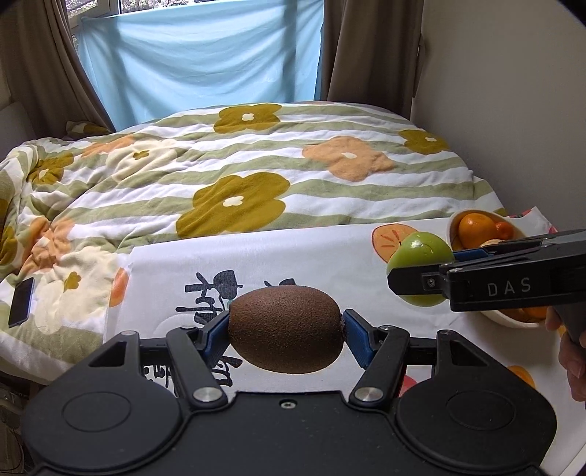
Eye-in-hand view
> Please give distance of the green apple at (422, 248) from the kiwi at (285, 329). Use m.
0.111 metres
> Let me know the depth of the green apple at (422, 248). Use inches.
6.7 inches
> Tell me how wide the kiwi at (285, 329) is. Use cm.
5.5 centimetres
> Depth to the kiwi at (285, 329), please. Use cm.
12.0 centimetres
